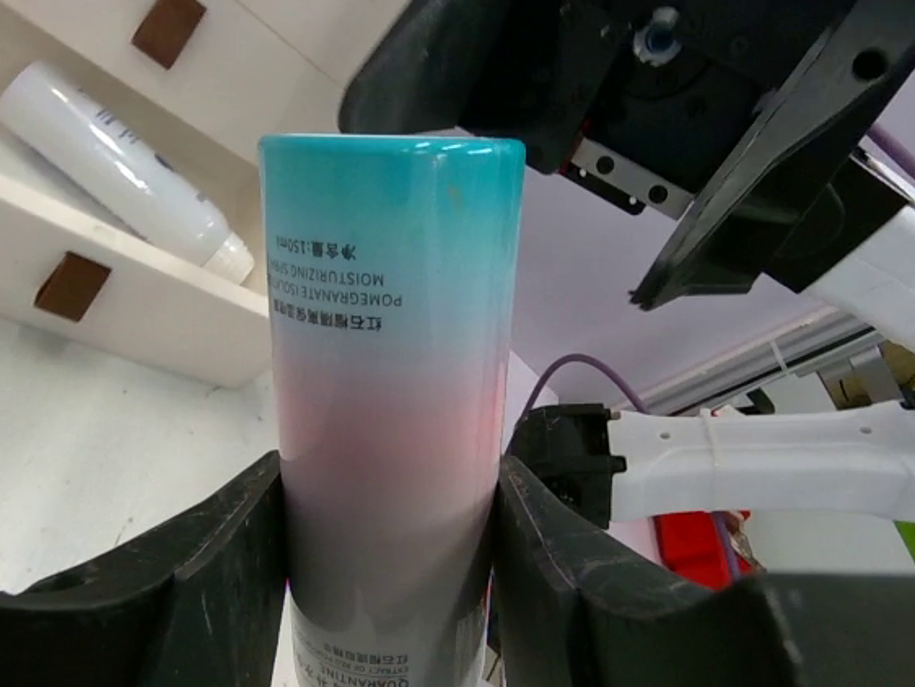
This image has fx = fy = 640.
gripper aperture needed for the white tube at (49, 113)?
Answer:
roughly 4.5 centimetres
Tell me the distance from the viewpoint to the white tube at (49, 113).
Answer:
roughly 34.7 centimetres
